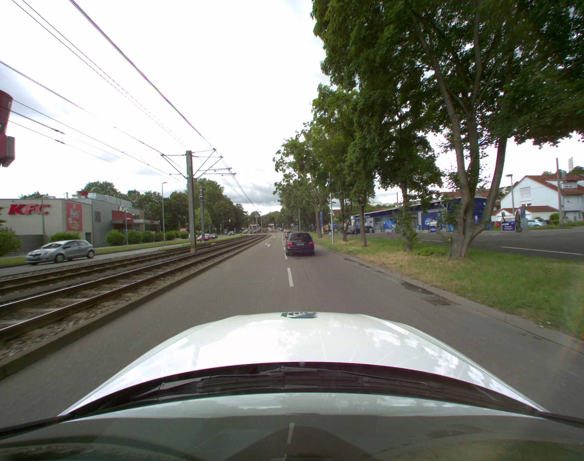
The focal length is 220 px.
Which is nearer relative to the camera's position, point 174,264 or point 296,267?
point 296,267

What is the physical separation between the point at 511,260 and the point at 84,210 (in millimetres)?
47648

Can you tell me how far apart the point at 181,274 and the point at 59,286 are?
305 centimetres

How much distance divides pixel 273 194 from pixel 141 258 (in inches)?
802

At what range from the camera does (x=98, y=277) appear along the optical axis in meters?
7.35

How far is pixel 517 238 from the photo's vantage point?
12757mm

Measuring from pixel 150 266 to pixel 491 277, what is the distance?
1210 centimetres

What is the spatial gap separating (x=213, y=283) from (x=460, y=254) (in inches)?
341

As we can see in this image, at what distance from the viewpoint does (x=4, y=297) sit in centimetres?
520

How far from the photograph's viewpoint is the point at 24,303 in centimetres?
457

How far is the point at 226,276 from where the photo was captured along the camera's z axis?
703cm

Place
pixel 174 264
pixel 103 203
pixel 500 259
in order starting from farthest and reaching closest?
pixel 103 203
pixel 174 264
pixel 500 259

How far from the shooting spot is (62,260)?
49.0ft

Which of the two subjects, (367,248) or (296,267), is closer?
(296,267)

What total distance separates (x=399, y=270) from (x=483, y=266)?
6.88ft

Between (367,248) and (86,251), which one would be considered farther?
(86,251)

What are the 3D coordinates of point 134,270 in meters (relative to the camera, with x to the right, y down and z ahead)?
(-6.50, 1.66, 8.80)

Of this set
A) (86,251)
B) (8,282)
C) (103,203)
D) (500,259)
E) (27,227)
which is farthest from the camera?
(103,203)

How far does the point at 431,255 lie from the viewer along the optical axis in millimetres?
8319

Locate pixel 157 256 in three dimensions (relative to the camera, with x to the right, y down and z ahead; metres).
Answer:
(-9.63, 1.91, 15.18)

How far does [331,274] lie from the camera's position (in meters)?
7.51

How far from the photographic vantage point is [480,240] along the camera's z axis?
1286 centimetres

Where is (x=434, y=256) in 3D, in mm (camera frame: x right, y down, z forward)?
(5031, 996, 7920)
